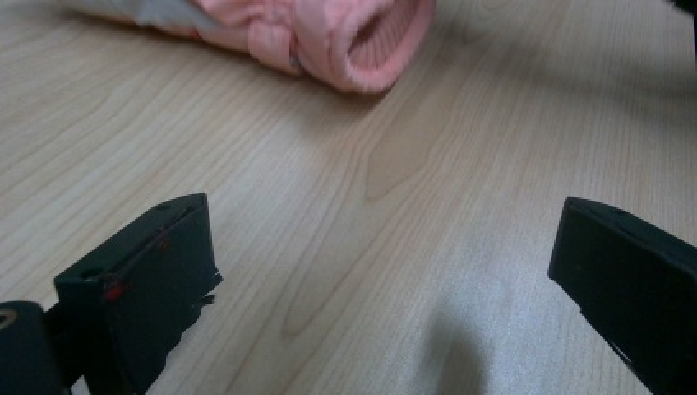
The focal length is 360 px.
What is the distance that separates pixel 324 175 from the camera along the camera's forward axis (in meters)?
0.146

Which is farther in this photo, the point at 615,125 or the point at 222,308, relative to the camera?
the point at 615,125

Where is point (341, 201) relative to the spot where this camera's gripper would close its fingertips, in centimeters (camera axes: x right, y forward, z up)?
(-1.3, 2.6, 0.6)

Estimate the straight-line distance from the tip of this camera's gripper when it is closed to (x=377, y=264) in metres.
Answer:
0.020

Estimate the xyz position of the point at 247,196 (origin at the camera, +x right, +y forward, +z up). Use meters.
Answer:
(-0.039, 0.138, 0.000)

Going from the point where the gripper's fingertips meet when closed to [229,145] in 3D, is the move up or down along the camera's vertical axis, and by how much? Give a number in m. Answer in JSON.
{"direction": "up", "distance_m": 0.030}

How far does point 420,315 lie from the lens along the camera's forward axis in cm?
11.6

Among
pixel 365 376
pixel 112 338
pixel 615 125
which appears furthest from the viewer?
pixel 615 125

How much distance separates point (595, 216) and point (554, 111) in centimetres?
12.6

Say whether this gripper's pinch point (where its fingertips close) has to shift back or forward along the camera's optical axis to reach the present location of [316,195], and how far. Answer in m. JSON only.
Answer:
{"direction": "forward", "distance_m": 0.027}

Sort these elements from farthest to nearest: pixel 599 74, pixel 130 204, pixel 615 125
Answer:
1. pixel 599 74
2. pixel 615 125
3. pixel 130 204

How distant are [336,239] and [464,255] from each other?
0.154 ft

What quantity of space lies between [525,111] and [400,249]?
105 millimetres

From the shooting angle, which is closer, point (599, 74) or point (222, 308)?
point (222, 308)

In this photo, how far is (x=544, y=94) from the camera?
187 millimetres

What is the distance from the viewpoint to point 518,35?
21.7 cm

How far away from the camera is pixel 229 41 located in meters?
0.174

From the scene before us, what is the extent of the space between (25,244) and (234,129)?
84mm

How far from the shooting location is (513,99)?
0.598ft

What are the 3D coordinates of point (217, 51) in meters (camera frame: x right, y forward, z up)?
(-0.069, 0.188, 0.077)

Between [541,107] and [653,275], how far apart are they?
0.455 feet

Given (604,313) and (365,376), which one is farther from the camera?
(365,376)

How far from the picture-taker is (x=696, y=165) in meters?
0.165

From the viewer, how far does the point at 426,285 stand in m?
0.122

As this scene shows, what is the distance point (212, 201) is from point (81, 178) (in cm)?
5.3

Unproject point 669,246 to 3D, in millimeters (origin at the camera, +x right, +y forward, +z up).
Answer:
(58, 64, -9)

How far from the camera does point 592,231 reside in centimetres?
7.6
